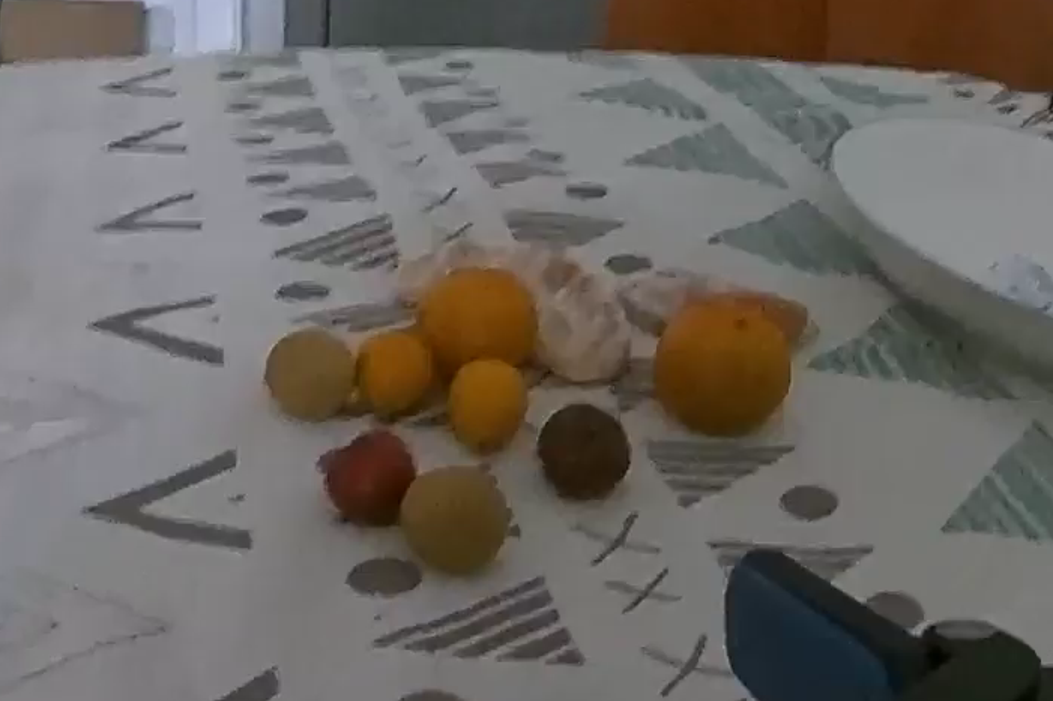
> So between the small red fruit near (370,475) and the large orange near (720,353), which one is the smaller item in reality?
The small red fruit.
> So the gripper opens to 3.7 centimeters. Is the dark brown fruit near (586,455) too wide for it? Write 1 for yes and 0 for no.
0
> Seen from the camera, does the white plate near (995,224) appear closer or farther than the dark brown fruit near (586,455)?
Farther.
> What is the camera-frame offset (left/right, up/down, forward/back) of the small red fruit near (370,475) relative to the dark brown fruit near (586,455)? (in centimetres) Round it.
Left: 6 centimeters / down: 0 centimeters / back: 1 centimeter.
